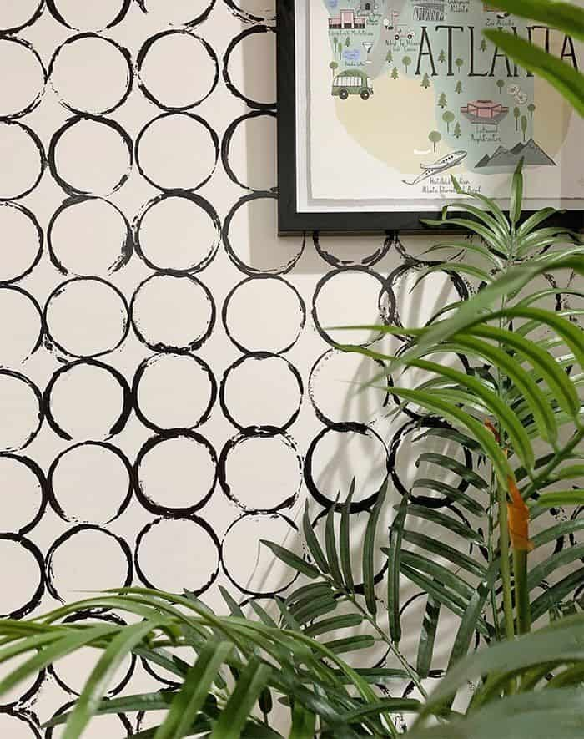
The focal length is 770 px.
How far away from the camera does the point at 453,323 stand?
358 millimetres

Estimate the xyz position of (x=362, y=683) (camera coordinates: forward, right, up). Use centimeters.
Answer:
(64, 6, -26)

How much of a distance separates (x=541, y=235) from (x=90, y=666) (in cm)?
80

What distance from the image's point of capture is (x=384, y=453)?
1.06 meters

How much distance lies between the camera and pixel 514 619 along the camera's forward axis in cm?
89

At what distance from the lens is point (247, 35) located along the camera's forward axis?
1047 mm

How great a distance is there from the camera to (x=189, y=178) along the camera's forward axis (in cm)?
105

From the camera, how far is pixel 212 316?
41.3 inches

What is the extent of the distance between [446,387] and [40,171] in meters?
0.62

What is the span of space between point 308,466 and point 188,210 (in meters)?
0.38

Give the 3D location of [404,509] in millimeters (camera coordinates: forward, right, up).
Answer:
(887, 129, -161)

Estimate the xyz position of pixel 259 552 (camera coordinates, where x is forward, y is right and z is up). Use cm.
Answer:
(105, -4, -25)

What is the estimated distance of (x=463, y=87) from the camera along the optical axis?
1054 millimetres

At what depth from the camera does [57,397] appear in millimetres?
1037

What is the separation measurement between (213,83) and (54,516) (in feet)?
2.03

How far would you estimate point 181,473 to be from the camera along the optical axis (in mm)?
1045

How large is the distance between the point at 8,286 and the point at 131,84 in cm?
32

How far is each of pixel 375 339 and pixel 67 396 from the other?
1.39 ft
